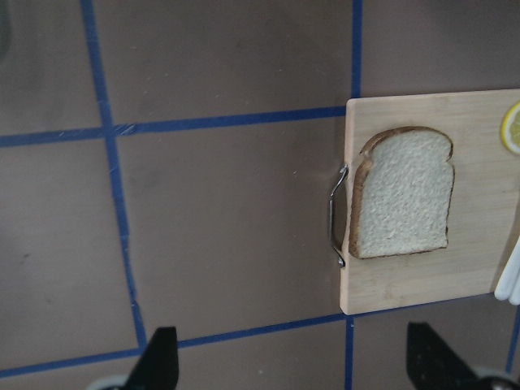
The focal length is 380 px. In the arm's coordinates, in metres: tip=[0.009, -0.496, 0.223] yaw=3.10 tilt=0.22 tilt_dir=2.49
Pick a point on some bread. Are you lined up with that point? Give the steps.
Bread: pixel (403, 180)
Spot straight below the gripper: (231, 200)
Error right in the image ≈ 0.172 m
Error up in the image ≈ 0.014 m
Image right, in the arm's axes = (cos(yaw), sin(yaw)) = (cos(3.10), sin(3.10)) = (-0.999, 0.042)
Image up, in the arm's axes = (-sin(yaw), cos(yaw)) = (-0.042, -0.999)
Move = error right * image right + error up * image up = 0.172 * (-0.999, 0.042) + 0.014 * (-0.042, -0.999) = (-0.172, -0.007) m
Target = tip + move = (0.009, -0.496) + (-0.172, -0.007) = (-0.163, -0.503) m
Length of the move = sqrt((-0.172)^2 + (-0.007)^2) = 0.172 m
Lined up (within 0.02 m)? 0.172 >= 0.02, so no
